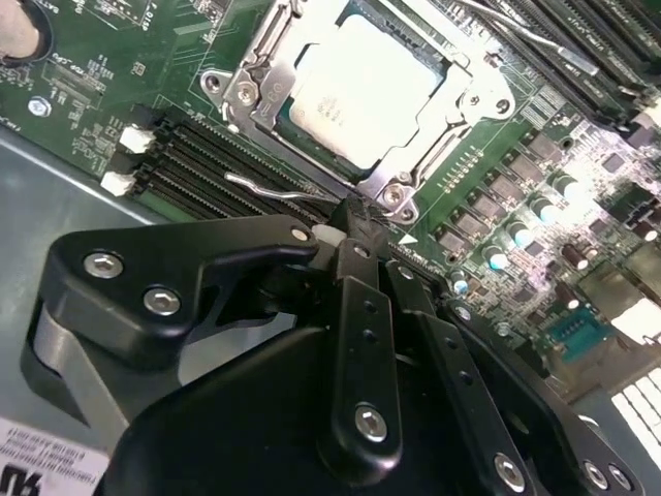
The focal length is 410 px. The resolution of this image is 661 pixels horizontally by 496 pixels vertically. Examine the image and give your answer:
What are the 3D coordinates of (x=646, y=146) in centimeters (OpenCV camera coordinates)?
(12.6, -4.0, 16.0)

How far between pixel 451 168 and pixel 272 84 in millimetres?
78

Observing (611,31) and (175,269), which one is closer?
(175,269)

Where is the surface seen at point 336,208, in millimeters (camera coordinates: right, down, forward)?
(3, -15, 159)

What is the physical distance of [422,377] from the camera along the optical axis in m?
0.09

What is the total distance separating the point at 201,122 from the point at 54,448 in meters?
0.12

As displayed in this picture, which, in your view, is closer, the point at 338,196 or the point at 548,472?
the point at 548,472

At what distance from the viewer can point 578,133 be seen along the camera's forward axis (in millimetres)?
159

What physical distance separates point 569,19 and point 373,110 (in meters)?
0.07

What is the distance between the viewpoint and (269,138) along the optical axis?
161mm

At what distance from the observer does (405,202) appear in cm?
16.9

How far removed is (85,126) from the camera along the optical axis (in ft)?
0.53

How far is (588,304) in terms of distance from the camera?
0.651 ft

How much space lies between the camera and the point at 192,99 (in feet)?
0.51

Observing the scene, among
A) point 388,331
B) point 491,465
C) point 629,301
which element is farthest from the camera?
point 629,301

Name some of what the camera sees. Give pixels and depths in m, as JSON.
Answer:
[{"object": "green motherboard", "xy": [93, 72], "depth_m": 0.151}, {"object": "cpu cover", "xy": [440, 110], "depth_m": 0.149}]

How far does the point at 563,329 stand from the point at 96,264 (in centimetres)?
21.1

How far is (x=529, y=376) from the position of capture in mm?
101
